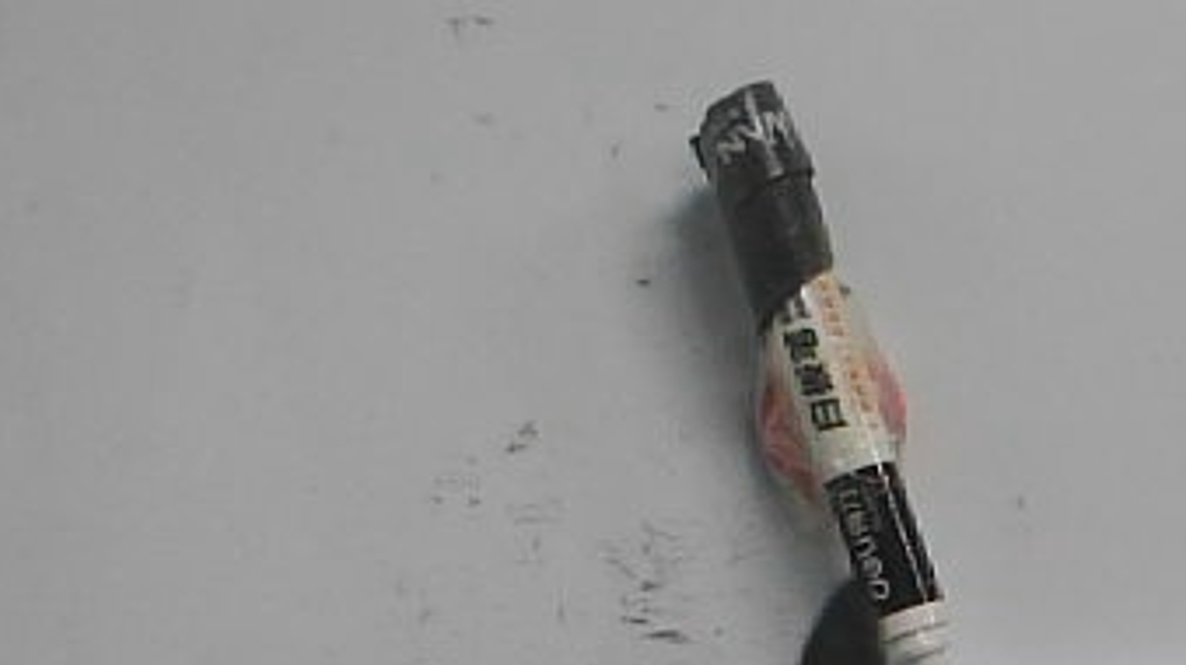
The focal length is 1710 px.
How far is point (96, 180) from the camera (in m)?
0.359
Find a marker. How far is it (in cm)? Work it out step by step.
Location: (830, 397)
Endpoints: (762, 449), (906, 416)
Apparent size = √((906 − 762)² + (449 − 416)²) = 148 px
Real size ≈ 2.9 cm
Depth = focal length × real size / apparent size = 1710 × 2.9 / 148 = 33.5 cm
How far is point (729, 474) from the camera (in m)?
0.347
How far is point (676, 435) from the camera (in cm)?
34.9
